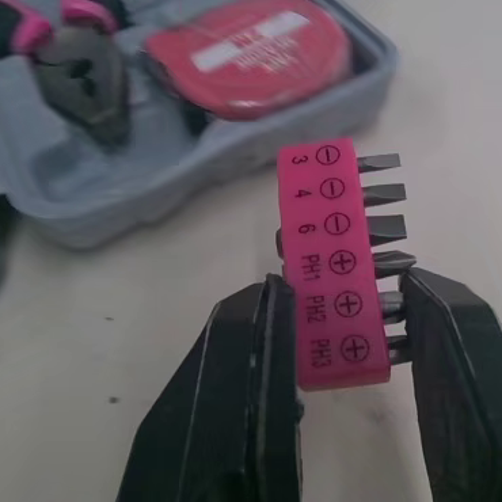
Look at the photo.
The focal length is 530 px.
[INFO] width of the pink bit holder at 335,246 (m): 0.017
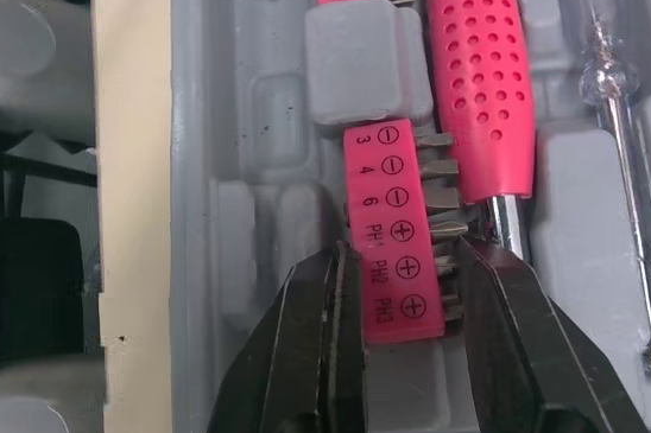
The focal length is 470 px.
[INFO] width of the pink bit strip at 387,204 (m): 0.016
